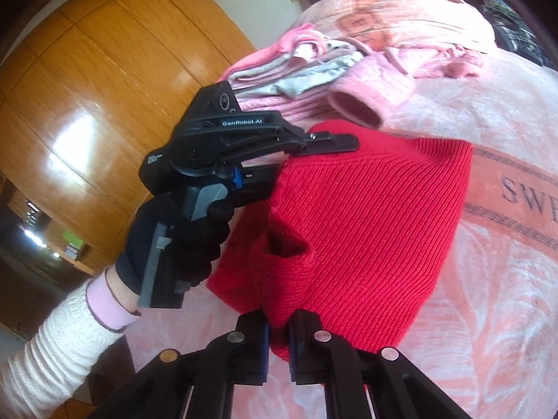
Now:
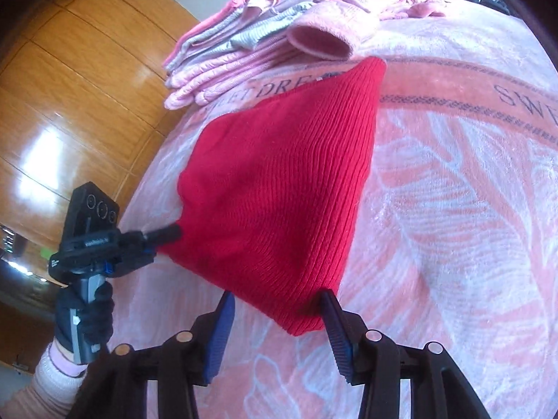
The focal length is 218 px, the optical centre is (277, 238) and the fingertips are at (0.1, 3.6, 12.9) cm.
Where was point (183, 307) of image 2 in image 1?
[210, 331]
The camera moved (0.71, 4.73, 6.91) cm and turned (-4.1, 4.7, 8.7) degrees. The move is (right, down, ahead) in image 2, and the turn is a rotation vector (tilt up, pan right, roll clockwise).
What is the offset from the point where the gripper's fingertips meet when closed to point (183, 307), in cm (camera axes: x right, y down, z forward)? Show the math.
Same point in image 1: (210, 331)
Lens distortion: too large to triangulate
Depth ≈ 22.1 cm
Right of the camera ≈ -10.6 cm
Down from the camera ≈ 7.8 cm
Offset = (right, down, depth) - fingertips = (-10.6, 7.8, 22.1) - (0.1, 3.6, 12.9) = (-10.7, 4.2, 9.2) cm
Between the fingers? no
